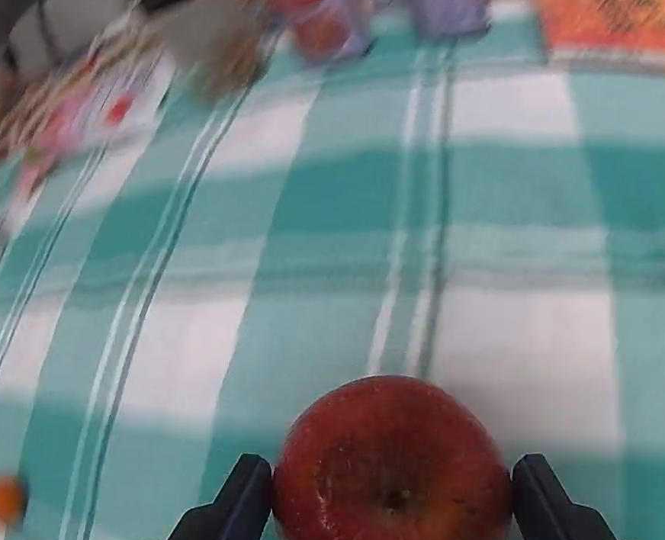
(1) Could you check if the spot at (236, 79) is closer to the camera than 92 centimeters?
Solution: Yes
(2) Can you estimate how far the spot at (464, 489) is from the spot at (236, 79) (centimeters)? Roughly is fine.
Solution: I'd say 39 centimeters.
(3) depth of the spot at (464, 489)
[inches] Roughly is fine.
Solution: Around 4 inches.
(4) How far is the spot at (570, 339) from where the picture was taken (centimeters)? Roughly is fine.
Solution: Depth: 17 centimeters.
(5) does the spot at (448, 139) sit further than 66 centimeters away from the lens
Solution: No
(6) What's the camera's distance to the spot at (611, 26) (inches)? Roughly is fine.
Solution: Approximately 10 inches.
